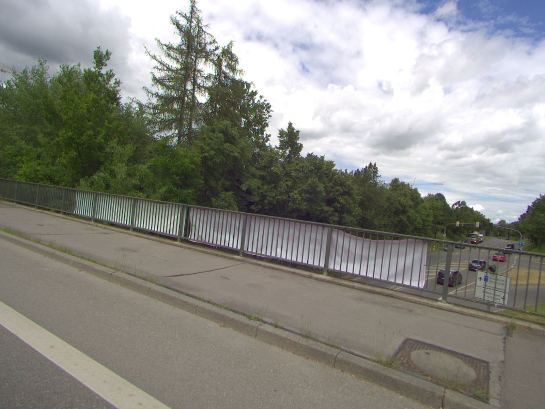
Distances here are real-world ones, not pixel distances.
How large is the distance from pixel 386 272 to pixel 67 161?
14998 mm

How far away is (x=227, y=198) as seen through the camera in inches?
793

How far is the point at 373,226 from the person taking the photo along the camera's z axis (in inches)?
1600

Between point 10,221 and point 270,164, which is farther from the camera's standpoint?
point 270,164

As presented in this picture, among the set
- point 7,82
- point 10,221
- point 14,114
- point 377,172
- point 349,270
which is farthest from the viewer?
point 377,172

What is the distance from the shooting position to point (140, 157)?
20962 mm

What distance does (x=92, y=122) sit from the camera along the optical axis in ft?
58.4

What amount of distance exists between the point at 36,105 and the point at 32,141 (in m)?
1.95

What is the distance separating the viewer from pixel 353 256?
6507 mm

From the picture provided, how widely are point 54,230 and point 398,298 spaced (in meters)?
25.7

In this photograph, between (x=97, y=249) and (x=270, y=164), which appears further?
(x=270, y=164)

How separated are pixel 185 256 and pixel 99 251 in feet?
5.84

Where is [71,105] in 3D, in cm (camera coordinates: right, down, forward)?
(-891, -422, 1555)

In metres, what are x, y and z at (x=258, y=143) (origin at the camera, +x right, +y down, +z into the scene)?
(-1.21, -5.24, 30.42)

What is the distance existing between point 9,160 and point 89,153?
20.9 ft

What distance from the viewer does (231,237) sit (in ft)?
27.5

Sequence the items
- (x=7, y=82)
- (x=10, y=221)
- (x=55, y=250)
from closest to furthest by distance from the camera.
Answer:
(x=55, y=250), (x=10, y=221), (x=7, y=82)

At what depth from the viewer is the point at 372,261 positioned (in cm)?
632

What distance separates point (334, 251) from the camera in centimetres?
673

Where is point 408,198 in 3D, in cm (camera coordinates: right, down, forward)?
(1997, -89, 4829)

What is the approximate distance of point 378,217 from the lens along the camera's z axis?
144 ft

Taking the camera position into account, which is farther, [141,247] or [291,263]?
[141,247]

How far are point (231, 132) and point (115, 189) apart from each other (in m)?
8.38
